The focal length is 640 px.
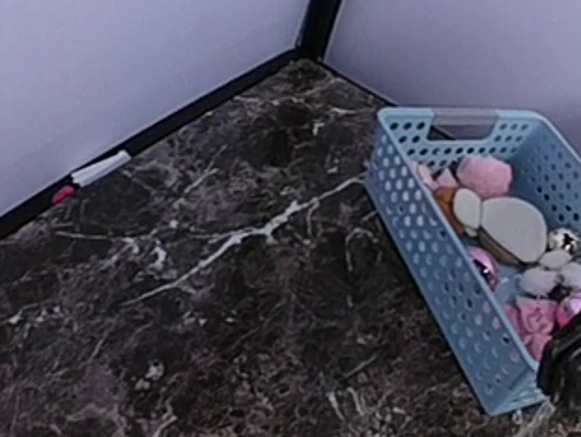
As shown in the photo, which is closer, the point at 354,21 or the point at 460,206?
the point at 460,206

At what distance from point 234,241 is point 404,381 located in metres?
0.182

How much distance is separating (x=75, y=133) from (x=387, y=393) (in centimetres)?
34.8

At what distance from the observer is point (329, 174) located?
2.074 feet

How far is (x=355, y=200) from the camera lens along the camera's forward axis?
0.613 meters

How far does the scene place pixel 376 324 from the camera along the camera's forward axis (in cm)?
51.0

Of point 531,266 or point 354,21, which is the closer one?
point 531,266

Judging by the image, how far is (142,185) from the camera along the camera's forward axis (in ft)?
1.847

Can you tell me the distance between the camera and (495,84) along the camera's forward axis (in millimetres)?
740

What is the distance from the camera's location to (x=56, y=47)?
0.475 meters

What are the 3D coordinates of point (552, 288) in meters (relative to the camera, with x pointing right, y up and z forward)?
(0.235, -0.065, 0.545)

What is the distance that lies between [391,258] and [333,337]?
0.356 ft

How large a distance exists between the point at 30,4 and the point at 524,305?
0.472 m

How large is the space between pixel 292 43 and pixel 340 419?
1.775 feet

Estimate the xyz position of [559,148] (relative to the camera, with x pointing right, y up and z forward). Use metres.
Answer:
(0.278, 0.072, 0.622)

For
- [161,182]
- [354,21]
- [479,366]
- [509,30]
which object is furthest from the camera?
[354,21]

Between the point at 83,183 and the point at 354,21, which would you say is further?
the point at 354,21

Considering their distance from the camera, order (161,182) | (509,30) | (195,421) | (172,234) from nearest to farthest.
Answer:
(195,421)
(172,234)
(161,182)
(509,30)

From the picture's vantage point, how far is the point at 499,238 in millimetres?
587

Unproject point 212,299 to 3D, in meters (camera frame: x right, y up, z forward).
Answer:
(-0.061, -0.063, 0.492)

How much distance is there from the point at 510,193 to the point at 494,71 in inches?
6.23

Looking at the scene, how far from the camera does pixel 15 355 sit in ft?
1.366

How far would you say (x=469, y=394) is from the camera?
0.475 m
